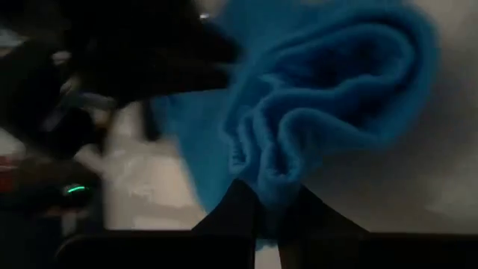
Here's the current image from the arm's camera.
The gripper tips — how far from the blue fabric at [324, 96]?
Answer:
4.4 centimeters
